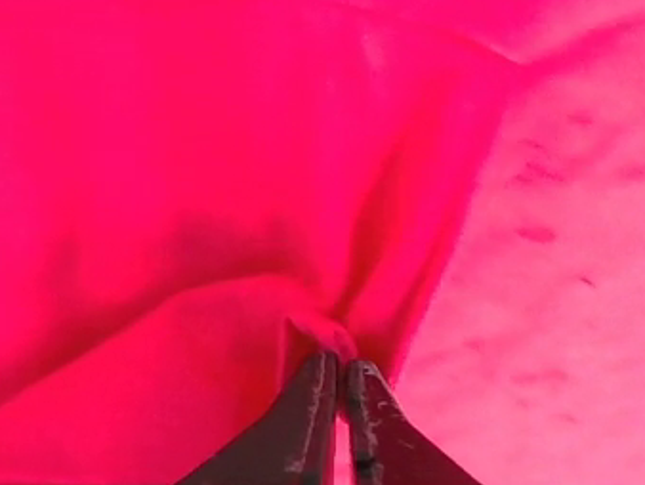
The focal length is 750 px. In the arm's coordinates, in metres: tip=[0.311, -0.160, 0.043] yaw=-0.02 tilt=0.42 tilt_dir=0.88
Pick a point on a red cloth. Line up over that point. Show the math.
Red cloth: pixel (126, 109)
Going straight down, the gripper lands at: (314, 311)
Gap right in the picture ≈ -0.035 m
Gap up in the picture ≈ 0.046 m
Picture right, in the arm's axes = (cos(yaw), sin(yaw)) = (cos(-0.02), sin(-0.02)) = (1.000, -0.020)
Picture up, in the arm's axes = (-sin(yaw), cos(yaw)) = (0.020, 1.000)
Move = gap right × picture right + gap up × picture up = -0.035 × (1.000, -0.020) + 0.046 × (0.020, 1.000) = (-0.034, 0.047) m
Target = tip + move = (0.311, -0.160) + (-0.034, 0.047) = (0.277, -0.113) m
Length of the move = √((-0.034)² + 0.047²) = 0.058 m
Lined up before the move (within 0.02 m)? 0.058 ≥ 0.02, so no
